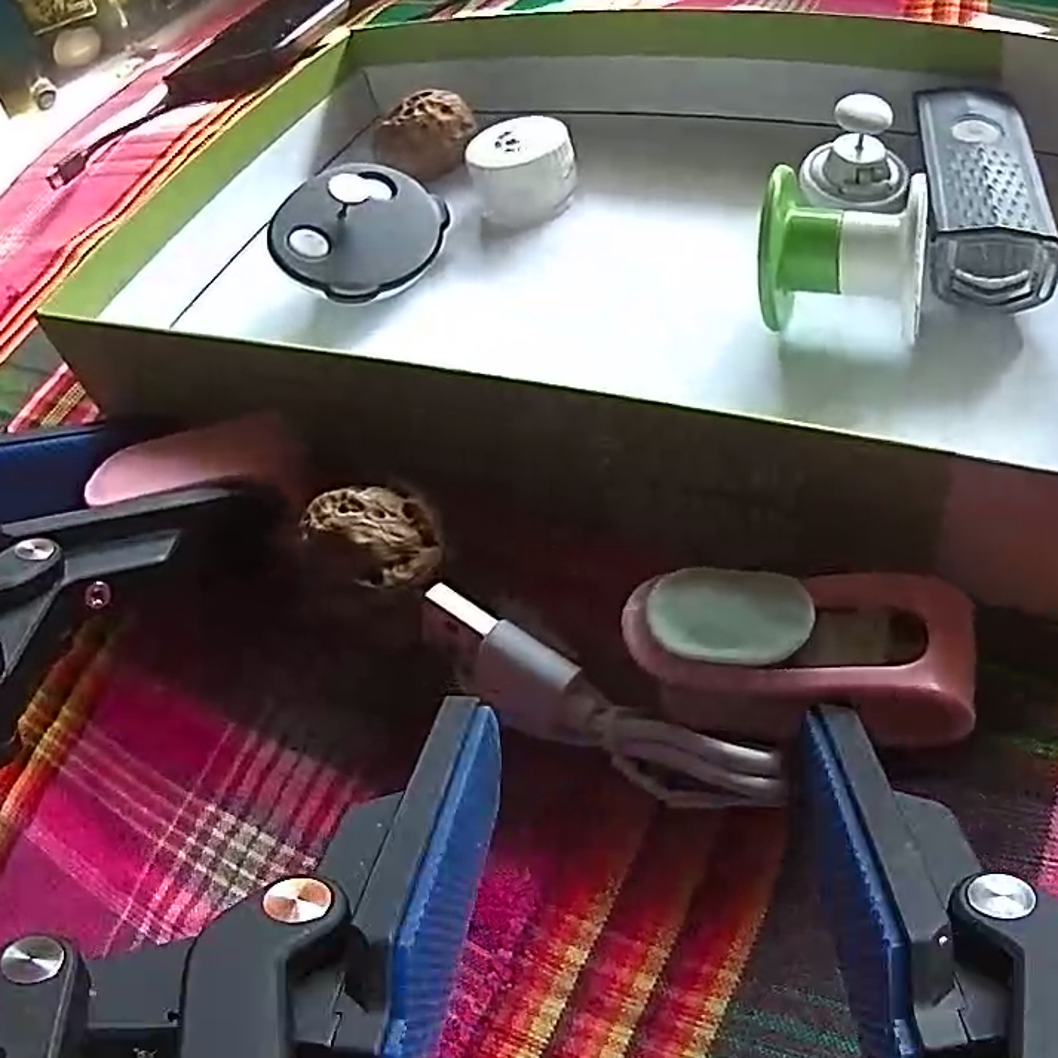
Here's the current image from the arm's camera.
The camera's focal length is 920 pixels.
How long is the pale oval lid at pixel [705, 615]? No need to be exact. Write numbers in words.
Two centimetres
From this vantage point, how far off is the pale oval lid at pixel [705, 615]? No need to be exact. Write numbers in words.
Twelve centimetres
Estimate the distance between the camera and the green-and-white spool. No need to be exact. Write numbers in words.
Sixteen centimetres
